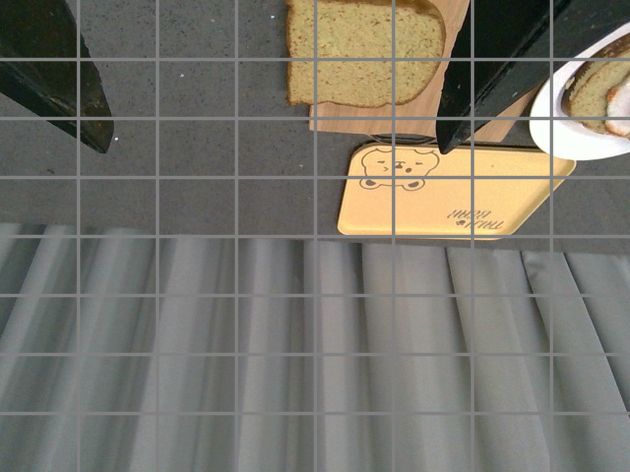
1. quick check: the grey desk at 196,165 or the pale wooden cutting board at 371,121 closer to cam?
the pale wooden cutting board
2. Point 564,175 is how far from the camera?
552 mm
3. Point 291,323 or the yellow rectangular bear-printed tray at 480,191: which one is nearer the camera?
the yellow rectangular bear-printed tray at 480,191
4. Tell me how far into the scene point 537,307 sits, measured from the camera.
723 mm
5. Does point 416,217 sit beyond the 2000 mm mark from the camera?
nope
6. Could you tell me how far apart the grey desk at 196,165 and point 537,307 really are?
650 mm
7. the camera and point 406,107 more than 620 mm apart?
nope
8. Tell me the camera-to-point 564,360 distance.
655 mm
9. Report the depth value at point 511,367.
613 mm
